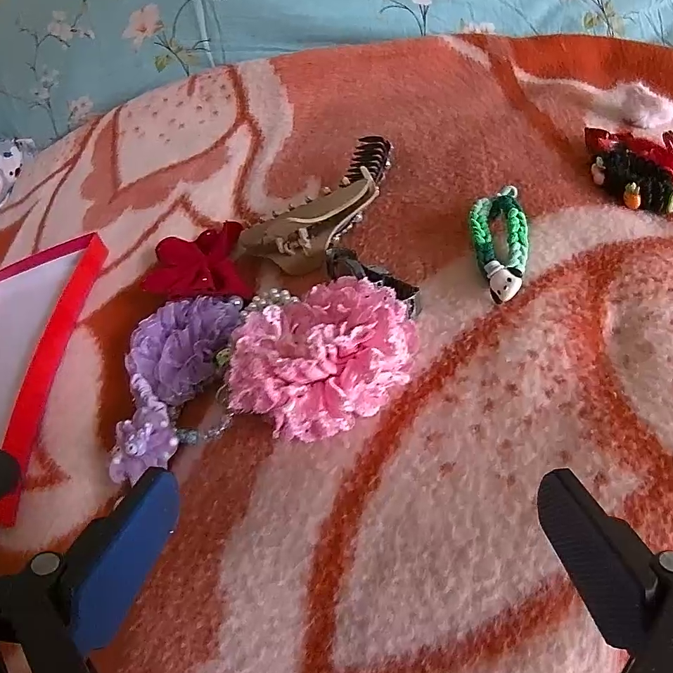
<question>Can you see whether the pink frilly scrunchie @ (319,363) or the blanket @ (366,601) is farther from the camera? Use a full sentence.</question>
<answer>Of the pink frilly scrunchie @ (319,363) and the blanket, the one sitting further away is the pink frilly scrunchie.</answer>
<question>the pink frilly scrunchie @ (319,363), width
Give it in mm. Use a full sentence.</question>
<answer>A grasp on the pink frilly scrunchie @ (319,363) requires a jaw opening of about 93 mm.</answer>
